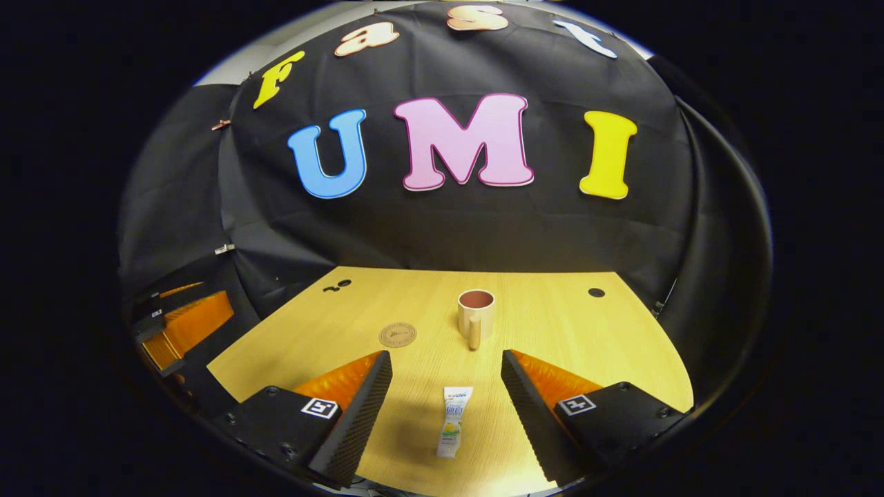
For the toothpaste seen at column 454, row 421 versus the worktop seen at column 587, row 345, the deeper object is the worktop.
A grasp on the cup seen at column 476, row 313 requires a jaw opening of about 68 millimetres.
